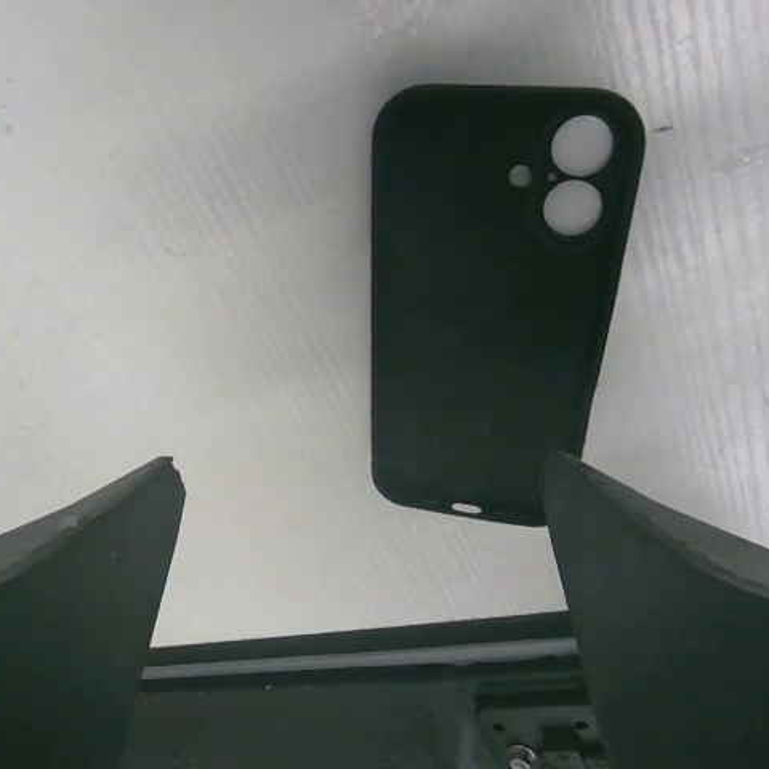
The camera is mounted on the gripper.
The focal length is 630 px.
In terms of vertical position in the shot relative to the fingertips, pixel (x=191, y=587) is further down.
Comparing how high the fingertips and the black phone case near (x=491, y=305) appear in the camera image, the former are lower.
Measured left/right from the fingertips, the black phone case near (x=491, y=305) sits 4.1 cm right.
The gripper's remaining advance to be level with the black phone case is 6.9 cm.
